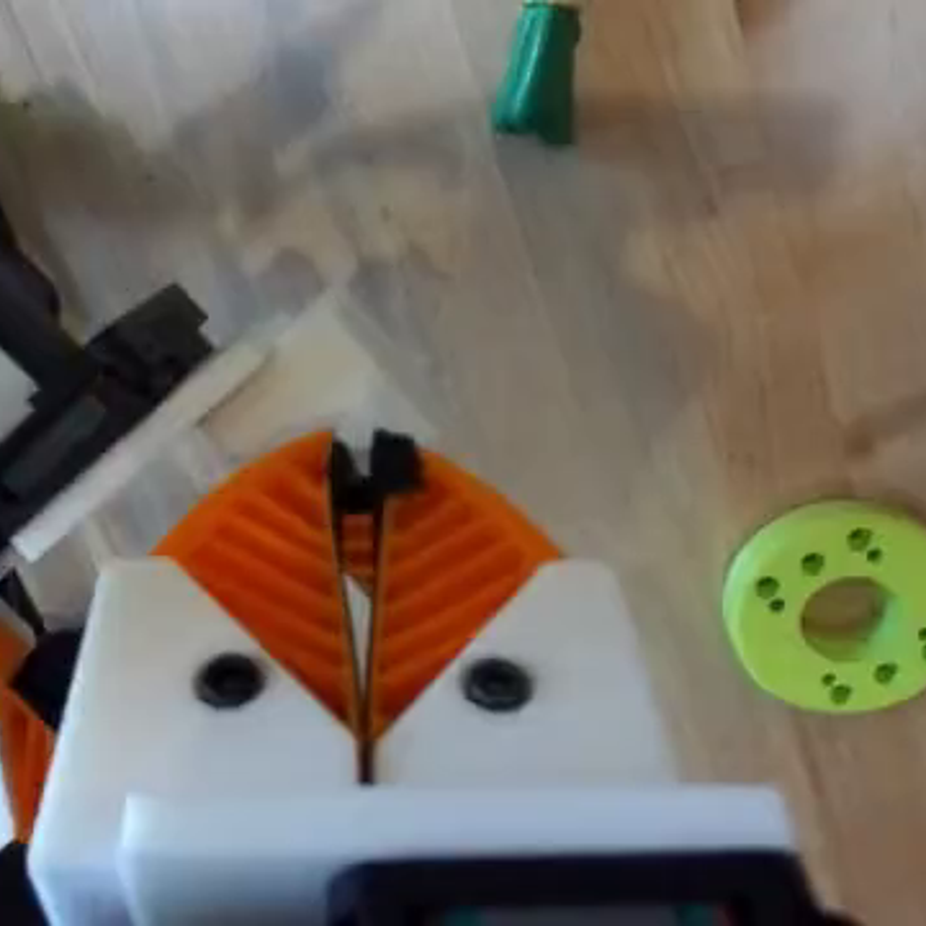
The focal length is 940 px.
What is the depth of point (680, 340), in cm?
37.3
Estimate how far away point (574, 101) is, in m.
0.355
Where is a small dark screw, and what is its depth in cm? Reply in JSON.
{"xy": [495, 680], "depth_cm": 12.3}
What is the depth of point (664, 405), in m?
0.380
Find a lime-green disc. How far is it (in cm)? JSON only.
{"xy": [842, 549], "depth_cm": 36.6}
